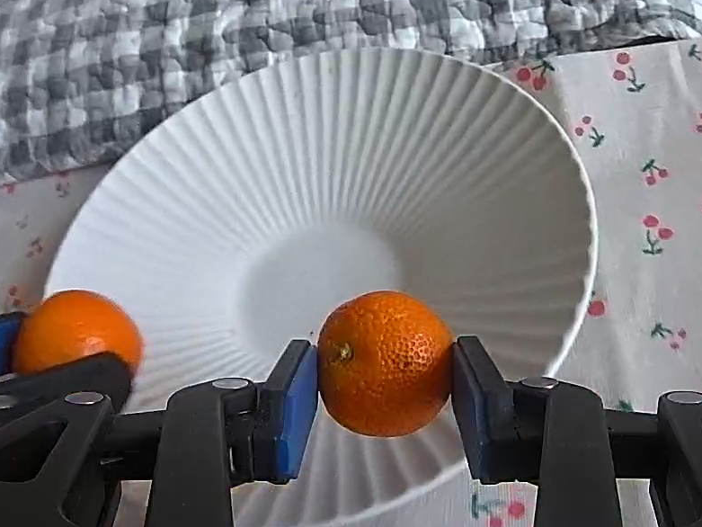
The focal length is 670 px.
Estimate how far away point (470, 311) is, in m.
0.228
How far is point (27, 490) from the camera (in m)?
0.062
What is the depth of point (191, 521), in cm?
6.2
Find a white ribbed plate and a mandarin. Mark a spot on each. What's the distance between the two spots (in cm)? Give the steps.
White ribbed plate: at (316, 182), depth ≈ 29.7 cm
Mandarin: at (386, 372), depth ≈ 12.6 cm
Offset across the image ≈ 5.0 cm
Depth offset = 29.7 − 12.6 = 17.1 cm
Total distance = √(offset across the image² + depth offset²) = √(5.0² + 17.1²) = 17.8 cm
